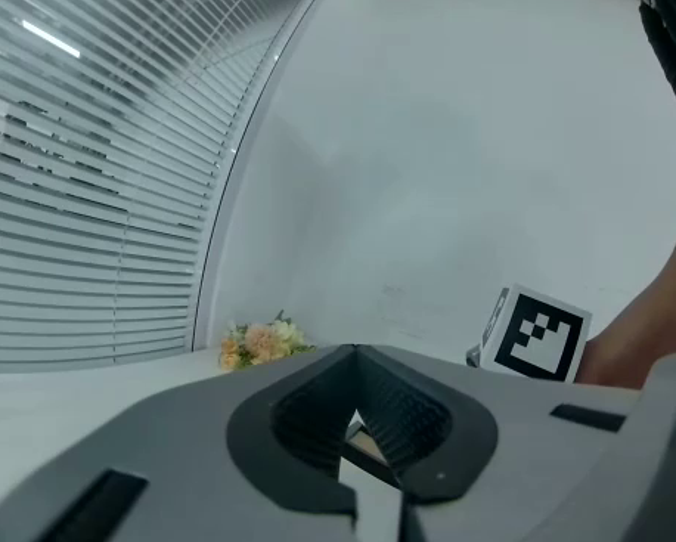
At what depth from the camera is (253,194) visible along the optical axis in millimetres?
517

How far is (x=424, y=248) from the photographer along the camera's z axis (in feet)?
1.898

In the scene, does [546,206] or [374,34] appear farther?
[374,34]

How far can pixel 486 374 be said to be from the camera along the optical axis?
69mm

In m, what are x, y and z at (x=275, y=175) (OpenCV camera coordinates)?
(-0.174, -0.254, 0.558)

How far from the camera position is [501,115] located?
1.432ft

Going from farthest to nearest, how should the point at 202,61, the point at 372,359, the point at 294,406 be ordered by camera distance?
the point at 202,61 > the point at 372,359 > the point at 294,406

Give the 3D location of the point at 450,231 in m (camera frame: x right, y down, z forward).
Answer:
(0.302, -0.101, 0.541)

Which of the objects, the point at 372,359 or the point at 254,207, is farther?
the point at 254,207

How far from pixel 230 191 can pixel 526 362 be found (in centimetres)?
55.6

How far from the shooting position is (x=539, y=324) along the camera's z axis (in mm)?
114

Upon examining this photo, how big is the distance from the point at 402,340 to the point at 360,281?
0.694ft

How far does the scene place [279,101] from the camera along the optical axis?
0.469 meters

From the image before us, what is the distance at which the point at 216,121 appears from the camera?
1.212ft

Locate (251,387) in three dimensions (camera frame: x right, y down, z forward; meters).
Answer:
(-0.029, 0.039, 0.070)

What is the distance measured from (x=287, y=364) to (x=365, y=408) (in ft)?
0.143

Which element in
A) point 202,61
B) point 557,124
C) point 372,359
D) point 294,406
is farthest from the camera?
point 557,124

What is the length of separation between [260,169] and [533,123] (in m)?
0.768

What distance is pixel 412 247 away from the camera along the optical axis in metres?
0.593

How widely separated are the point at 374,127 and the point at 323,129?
0.175 metres

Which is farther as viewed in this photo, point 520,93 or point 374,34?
point 374,34

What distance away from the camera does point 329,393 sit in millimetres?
87

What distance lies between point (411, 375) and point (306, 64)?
753 millimetres
